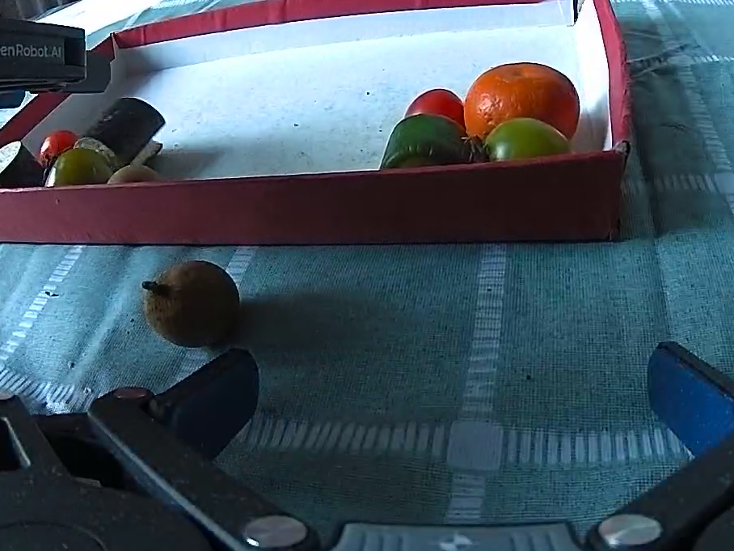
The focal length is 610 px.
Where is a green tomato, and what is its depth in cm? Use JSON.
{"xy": [520, 139], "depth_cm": 19.1}
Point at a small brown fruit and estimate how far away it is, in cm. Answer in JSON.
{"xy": [192, 303], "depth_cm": 16.5}
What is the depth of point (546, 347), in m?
0.16
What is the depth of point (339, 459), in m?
0.14
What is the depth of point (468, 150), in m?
0.20
